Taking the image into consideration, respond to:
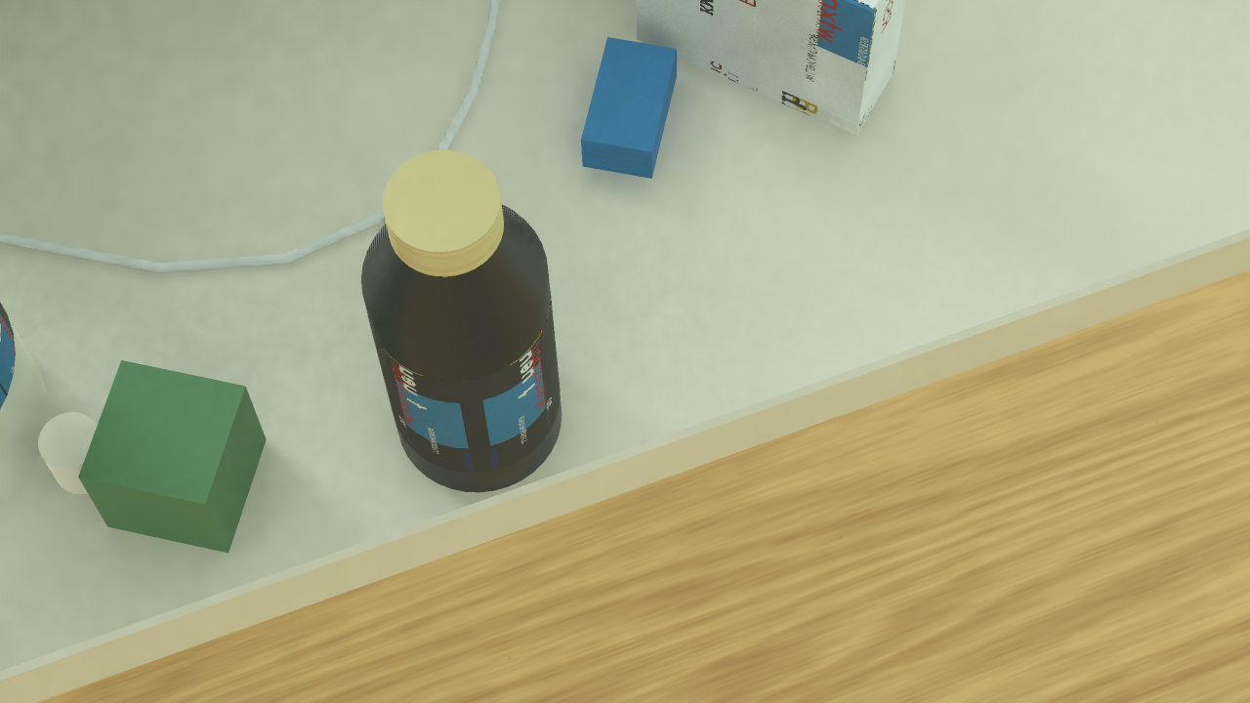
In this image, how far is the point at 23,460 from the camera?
2.210ft

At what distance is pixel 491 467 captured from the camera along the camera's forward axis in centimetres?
66.0

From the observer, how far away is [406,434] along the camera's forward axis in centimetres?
65.9

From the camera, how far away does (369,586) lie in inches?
57.10

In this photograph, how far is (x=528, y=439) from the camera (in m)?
0.657

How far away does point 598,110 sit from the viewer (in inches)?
28.19

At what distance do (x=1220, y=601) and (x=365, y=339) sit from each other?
88.5cm

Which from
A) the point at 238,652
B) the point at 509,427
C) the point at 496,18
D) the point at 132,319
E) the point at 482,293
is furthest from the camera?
the point at 238,652

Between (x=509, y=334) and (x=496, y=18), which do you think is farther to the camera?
(x=496, y=18)

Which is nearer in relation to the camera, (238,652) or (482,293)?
(482,293)

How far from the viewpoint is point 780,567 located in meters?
1.452

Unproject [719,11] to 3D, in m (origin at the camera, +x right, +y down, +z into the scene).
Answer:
(0.030, -0.107, 0.708)

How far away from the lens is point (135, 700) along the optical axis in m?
1.419

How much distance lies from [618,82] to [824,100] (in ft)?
0.218

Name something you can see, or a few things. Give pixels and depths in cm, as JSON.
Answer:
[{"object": "cube", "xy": [174, 456], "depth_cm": 64.1}, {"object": "cap", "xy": [66, 447], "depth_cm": 66.3}]

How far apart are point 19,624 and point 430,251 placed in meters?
0.192

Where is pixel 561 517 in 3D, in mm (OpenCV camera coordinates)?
(-42, 109, 1469)

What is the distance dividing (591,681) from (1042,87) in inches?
29.94
